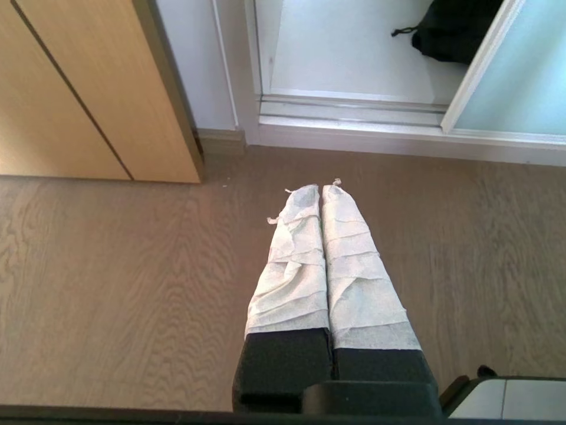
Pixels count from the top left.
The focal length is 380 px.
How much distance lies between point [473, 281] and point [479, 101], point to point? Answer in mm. 366
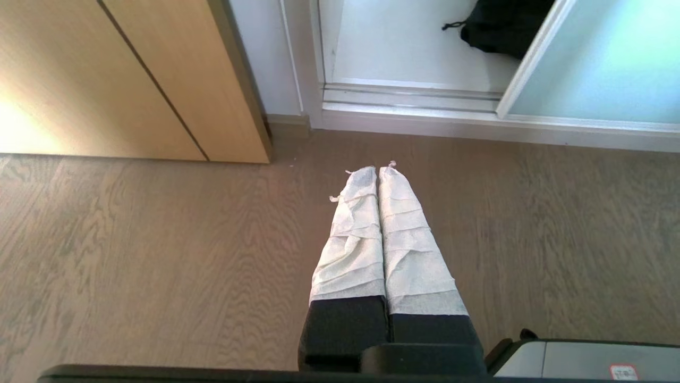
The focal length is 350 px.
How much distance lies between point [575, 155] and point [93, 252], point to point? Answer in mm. 1202
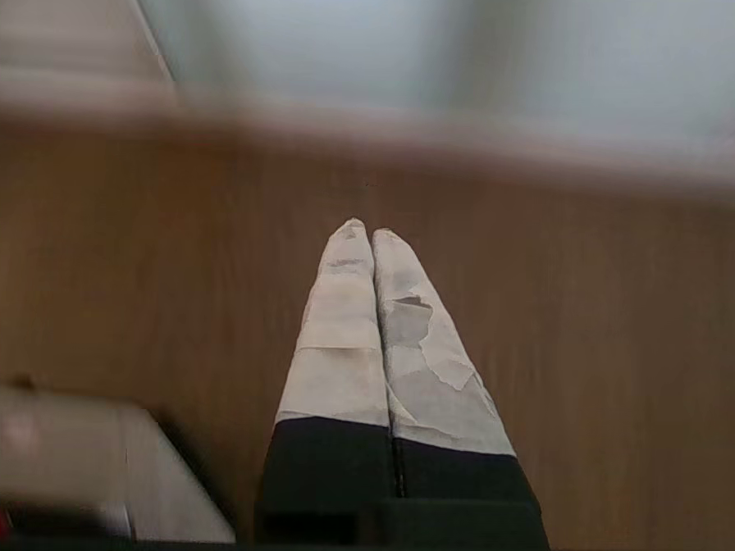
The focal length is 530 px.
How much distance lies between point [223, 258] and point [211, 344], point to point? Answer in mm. 146
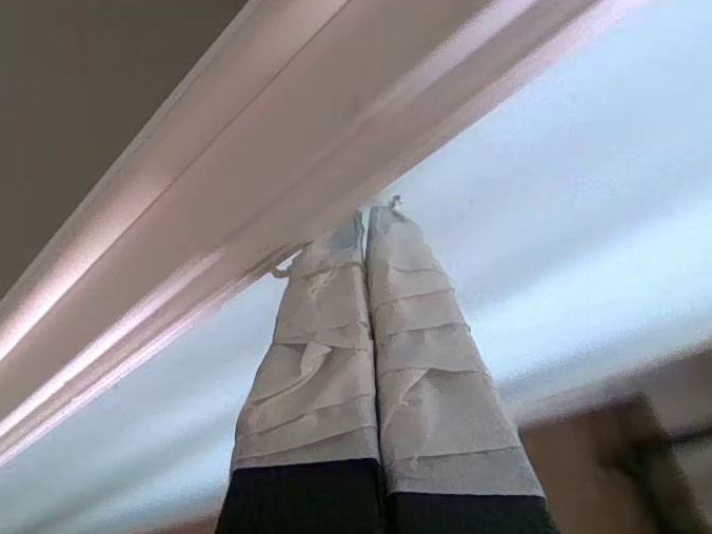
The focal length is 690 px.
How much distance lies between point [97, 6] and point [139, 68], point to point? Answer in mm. 78
